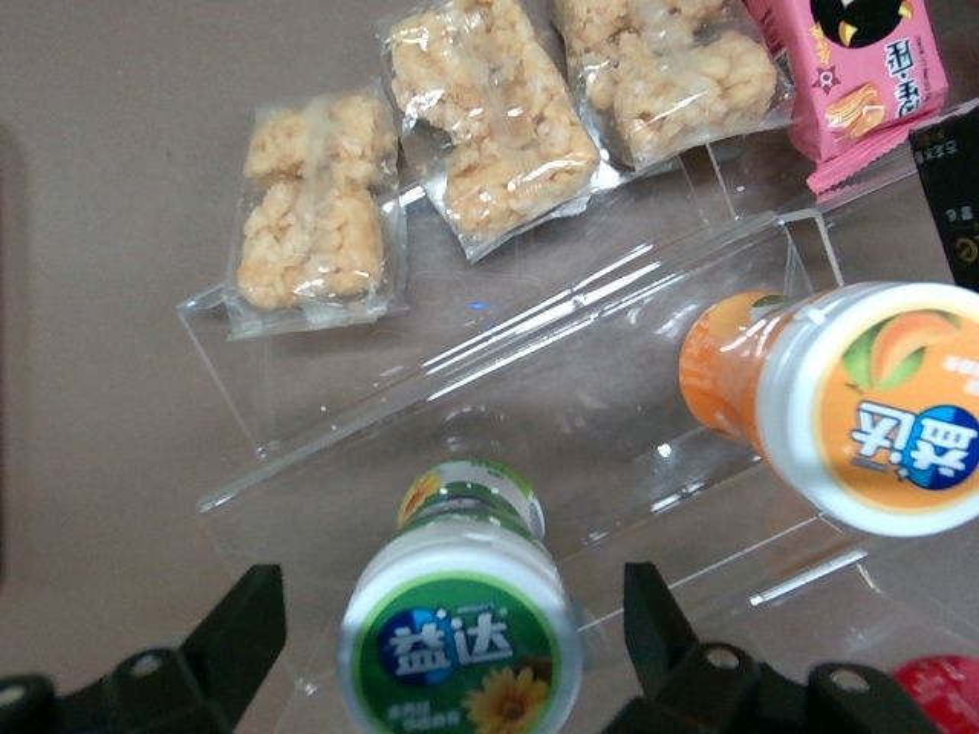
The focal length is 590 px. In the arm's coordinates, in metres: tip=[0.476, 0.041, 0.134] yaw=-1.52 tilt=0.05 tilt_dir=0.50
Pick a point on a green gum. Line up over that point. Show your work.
Green gum: at (461, 635)
Where the gripper would land: (459, 570)
Offset right in the image ≈ 0.003 m
Offset up in the image ≈ -0.002 m
Image right, in the arm's axes = (cos(yaw), sin(yaw)) = (cos(-1.52), sin(-1.52)) = (0.051, -0.999)
Image up, in the arm's axes = (-sin(yaw), cos(yaw)) = (0.999, 0.051)
Move = offset right × image right + offset up × image up = 0.003 × (0.051, -0.999) + (-0.002) × (0.999, 0.051) = (-0.002, -0.003) m
Goal = tip + move = (0.476, 0.041) + (-0.002, -0.003) = (0.474, 0.038) m
Length of the move = √((-0.002)² + (-0.003)²) = 0.004 m
Lined up already (within 0.02 m)? 0.004 < 0.02, so yes
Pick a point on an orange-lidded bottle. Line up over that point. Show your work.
Orange-lidded bottle: at (848, 404)
Where the gripper would land: (459, 570)
Offset right in the image ≈ 0.084 m
Offset up in the image ≈ 0.047 m
Image right, in the arm's axes = (cos(yaw), sin(yaw)) = (cos(-1.52), sin(-1.52)) = (0.051, -0.999)
Image up, in the arm's axes = (-sin(yaw), cos(yaw)) = (0.999, 0.051)
Move = offset right × image right + offset up × image up = 0.084 × (0.051, -0.999) + 0.047 × (0.999, 0.051) = (0.051, -0.082) m
Goal = tip + move = (0.476, 0.041) + (0.051, -0.082) = (0.527, -0.041) m
Length of the move = √(0.051² + (-0.082)²) = 0.097 m
Lined up already (within 0.02 m)? 0.097 ≥ 0.02, so no
